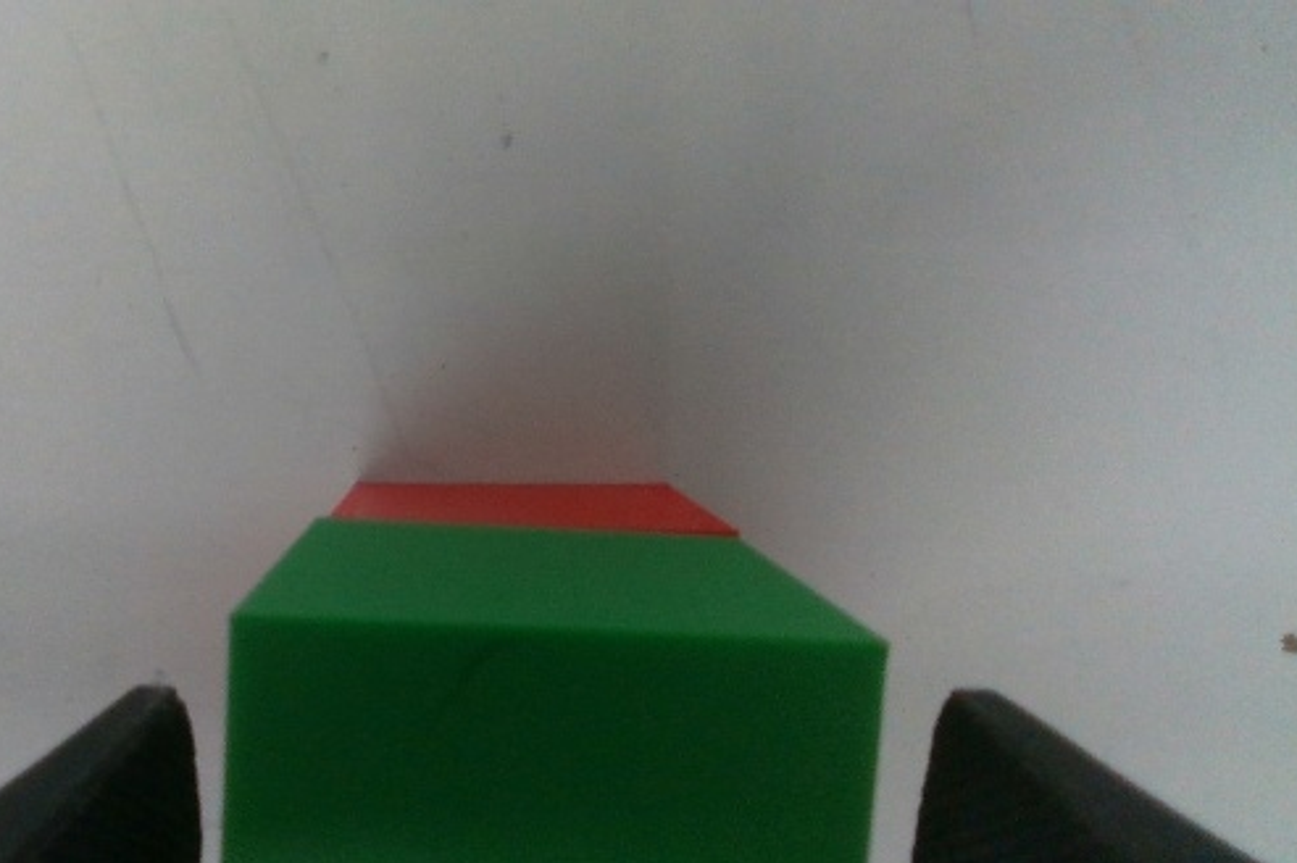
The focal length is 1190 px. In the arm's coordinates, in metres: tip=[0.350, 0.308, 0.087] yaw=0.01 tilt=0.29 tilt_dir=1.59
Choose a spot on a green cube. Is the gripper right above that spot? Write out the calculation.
Green cube: pixel (551, 751)
Spot straight below the gripper: (556, 788)
Gap right in the image ≈ -0.002 m
Gap up in the image ≈ 0.009 m
Image right, in the arm's axes = (cos(yaw), sin(yaw)) = (cos(0.01), sin(0.01)) = (1.000, 0.010)
Image up, in the arm's axes = (-sin(yaw), cos(yaw)) = (-0.010, 1.000)
Move = gap right × image right + gap up × image up = -0.002 × (1.000, 0.010) + 0.009 × (-0.010, 1.000) = (-0.002, 0.009) m
Target = tip + move = (0.350, 0.308) + (-0.002, 0.009) = (0.348, 0.317) m
Length of the move = √((-0.002)² + 0.009²) = 0.009 m
Lined up (within 0.02 m)? 0.009 < 0.02, so yes
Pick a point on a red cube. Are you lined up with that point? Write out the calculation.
Red cube: pixel (538, 506)
Spot straight below the gripper: (556, 788)
Gap right in the image ≈ -0.001 m
Gap up in the image ≈ 0.023 m
Image right, in the arm's axes = (cos(yaw), sin(yaw)) = (cos(0.01), sin(0.01)) = (1.000, 0.010)
Image up, in the arm's axes = (-sin(yaw), cos(yaw)) = (-0.010, 1.000)
Move = gap right × image right + gap up × image up = -0.001 × (1.000, 0.010) + 0.023 × (-0.010, 1.000) = (-0.001, 0.023) m
Target = tip + move = (0.350, 0.308) + (-0.001, 0.023) = (0.349, 0.331) m
Length of the move = √((-0.001)² + 0.023²) = 0.023 m
Lined up (within 0.02 m)? 0.023 ≥ 0.02, so no
